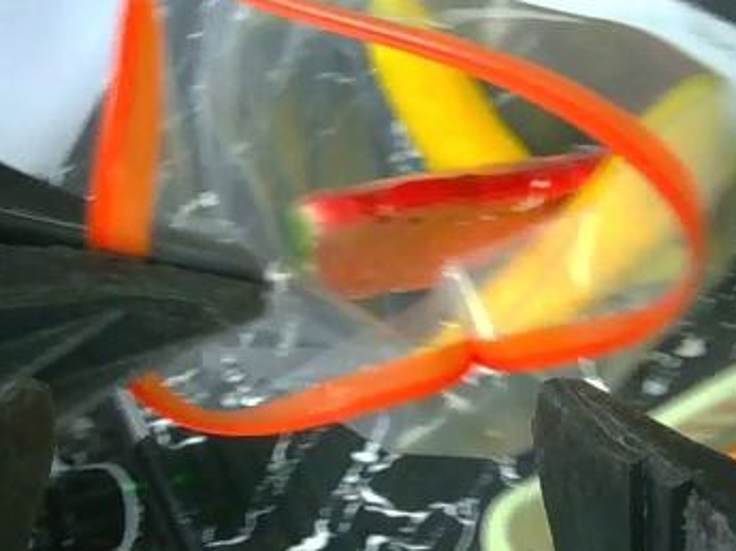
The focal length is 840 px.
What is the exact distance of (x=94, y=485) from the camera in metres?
0.54

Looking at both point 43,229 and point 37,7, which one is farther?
point 37,7

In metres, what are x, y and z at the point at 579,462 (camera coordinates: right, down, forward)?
(0.031, 0.028, 0.125)

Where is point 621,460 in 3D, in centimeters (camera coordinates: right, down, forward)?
(3.2, 2.3, 10.6)

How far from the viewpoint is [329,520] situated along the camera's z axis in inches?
18.08

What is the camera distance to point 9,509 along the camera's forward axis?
0.410 ft

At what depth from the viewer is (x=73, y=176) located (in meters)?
0.66

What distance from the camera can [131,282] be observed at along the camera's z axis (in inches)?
7.12

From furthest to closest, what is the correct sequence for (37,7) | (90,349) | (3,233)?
(37,7) > (90,349) > (3,233)

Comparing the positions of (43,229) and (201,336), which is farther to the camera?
(201,336)

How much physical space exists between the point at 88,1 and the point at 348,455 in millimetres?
398

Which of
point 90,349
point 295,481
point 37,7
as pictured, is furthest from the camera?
point 37,7

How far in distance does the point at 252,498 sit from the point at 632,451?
42.3 cm

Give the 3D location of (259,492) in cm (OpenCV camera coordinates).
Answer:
(-6.5, 12.9, 49.5)

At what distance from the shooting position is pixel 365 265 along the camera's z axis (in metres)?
0.24

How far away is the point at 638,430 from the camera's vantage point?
111mm

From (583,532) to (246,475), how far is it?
0.41m

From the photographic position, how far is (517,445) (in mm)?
391

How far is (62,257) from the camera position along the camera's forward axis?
17.4 centimetres

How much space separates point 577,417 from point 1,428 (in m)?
0.09

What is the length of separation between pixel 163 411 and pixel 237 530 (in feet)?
1.01

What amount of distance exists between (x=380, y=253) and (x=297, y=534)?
0.922 feet
